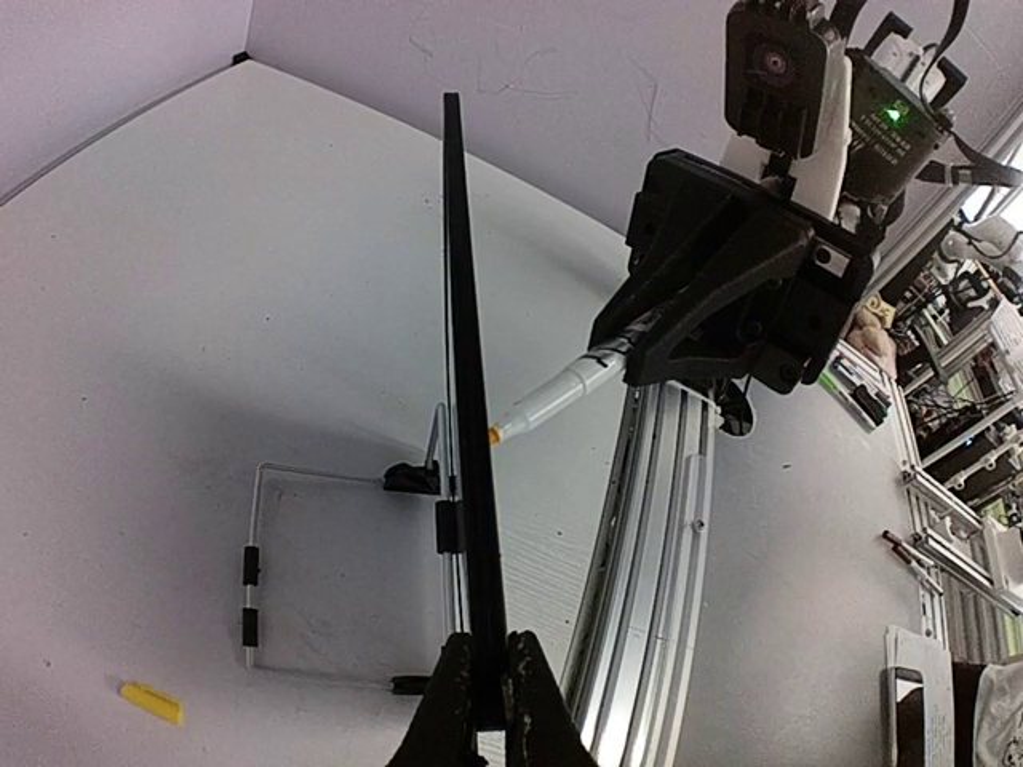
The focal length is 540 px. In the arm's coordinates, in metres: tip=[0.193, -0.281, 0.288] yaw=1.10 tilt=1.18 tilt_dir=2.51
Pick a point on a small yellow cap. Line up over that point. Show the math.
Small yellow cap: at (151, 702)
Going straight down, the gripper lands at: (343, 718)
Gap right in the picture ≈ -0.127 m
Gap up in the picture ≈ -0.017 m (as if seen from straight overhead; perspective puts the point's pixel above the landing spot)
Picture right, in the arm's axes = (cos(yaw), sin(yaw)) = (cos(1.10), sin(1.10)) = (0.454, 0.891)
Picture up, in the arm's axes = (-sin(yaw), cos(yaw)) = (-0.891, 0.454)
Move = gap right × picture right + gap up × picture up = -0.127 × (0.454, 0.891) + (-0.017) × (-0.891, 0.454) = (-0.043, -0.121) m
Goal = tip + move = (0.193, -0.281) + (-0.043, -0.121) = (0.150, -0.402) m
Distance to move = √((-0.043)² + (-0.121)²) = 0.128 m
Lined up before moving (within 0.02 m)? 0.128 ≥ 0.02, so no
